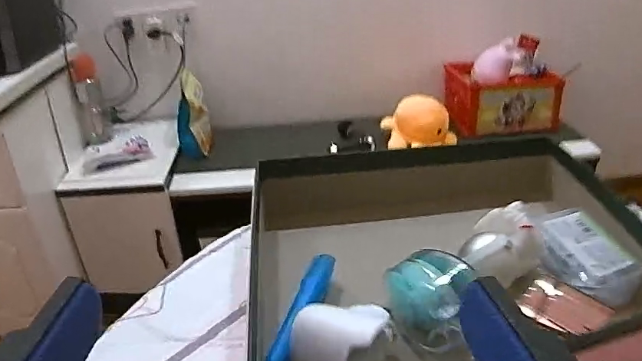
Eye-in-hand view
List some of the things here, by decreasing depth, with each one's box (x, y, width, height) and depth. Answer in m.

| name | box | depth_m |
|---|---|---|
| red plastic basket | [443, 62, 123, 74] | 1.192 |
| orange plush toy | [380, 94, 77, 55] | 1.126 |
| clear plastic container | [385, 249, 91, 104] | 0.253 |

